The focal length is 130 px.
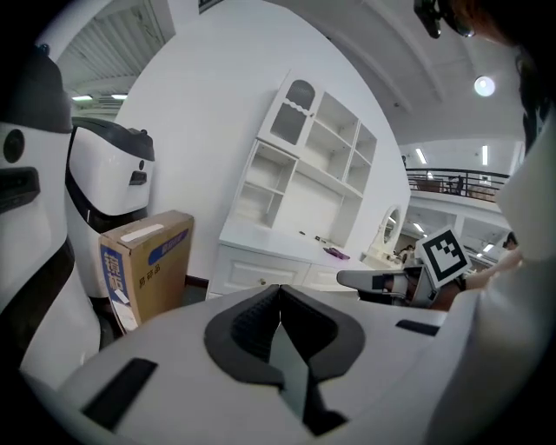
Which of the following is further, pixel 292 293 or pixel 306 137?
pixel 306 137

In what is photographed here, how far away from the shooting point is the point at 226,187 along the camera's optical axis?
88.6 centimetres

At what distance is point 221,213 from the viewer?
916mm

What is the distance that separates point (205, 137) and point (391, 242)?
8.903 feet

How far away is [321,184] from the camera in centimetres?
113.3

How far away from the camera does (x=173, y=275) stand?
61.9 cm

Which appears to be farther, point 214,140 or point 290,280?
point 214,140

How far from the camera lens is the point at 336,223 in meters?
1.24

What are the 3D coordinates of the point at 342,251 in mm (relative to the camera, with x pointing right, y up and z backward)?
(542, -241, -1009)

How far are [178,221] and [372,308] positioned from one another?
0.80 meters

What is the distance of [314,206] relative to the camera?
3.811ft

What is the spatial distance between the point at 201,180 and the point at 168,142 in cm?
39.1

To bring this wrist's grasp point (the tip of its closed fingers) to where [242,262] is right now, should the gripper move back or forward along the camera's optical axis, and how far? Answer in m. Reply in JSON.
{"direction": "forward", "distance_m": 0.345}

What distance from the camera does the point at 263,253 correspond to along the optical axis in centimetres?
46.8

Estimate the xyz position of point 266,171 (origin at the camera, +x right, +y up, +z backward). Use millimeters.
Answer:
(-84, 392, -969)

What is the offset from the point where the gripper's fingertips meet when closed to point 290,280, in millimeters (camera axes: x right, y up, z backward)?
(49, -193, -423)

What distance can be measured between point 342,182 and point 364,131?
61.3 centimetres

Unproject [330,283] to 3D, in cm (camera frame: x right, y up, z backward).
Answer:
(27.6, -31.7, -61.7)

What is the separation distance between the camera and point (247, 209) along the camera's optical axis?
0.99m

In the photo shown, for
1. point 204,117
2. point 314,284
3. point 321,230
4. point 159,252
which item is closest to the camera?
point 159,252

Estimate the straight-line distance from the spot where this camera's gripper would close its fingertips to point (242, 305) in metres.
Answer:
0.05

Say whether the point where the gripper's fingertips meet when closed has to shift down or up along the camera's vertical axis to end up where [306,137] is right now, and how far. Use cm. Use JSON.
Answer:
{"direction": "up", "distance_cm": 59.8}

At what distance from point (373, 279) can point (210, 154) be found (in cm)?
104.3

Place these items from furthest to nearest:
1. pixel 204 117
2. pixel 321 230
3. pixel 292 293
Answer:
pixel 321 230, pixel 204 117, pixel 292 293

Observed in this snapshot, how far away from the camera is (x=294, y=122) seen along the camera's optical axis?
2.326 feet

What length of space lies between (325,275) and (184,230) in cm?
80.0

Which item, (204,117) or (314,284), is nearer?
(314,284)
